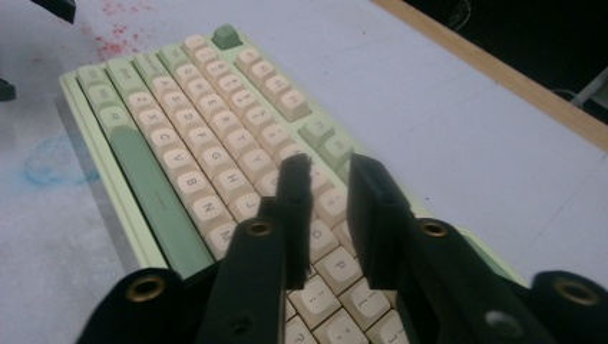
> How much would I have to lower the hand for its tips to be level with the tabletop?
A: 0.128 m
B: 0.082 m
B: 0.082 m
